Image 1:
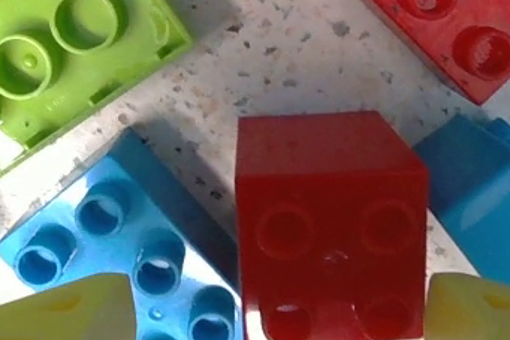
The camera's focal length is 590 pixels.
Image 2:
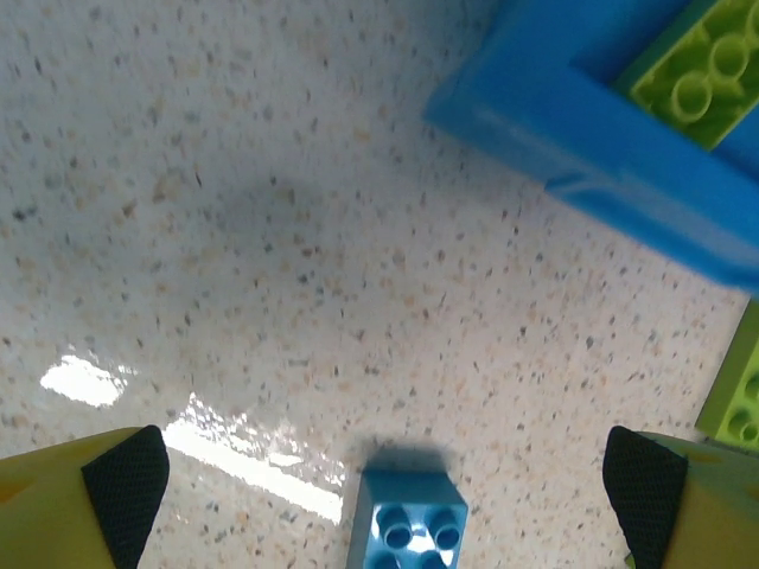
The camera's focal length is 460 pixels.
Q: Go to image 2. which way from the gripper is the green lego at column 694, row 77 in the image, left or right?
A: right
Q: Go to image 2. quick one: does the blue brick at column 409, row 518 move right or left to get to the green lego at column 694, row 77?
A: right
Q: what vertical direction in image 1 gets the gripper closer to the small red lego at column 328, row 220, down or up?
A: up
